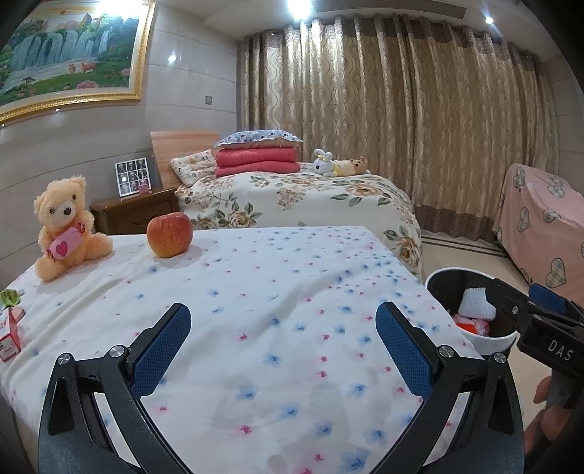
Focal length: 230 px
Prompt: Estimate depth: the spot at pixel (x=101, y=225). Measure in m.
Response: Approx. 1.029 m.

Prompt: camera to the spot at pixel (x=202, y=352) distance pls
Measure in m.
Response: Approx. 0.182 m.

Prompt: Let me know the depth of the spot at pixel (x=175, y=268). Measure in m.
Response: Approx. 0.339 m.

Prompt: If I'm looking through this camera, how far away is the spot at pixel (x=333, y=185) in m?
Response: Approx. 1.075 m.

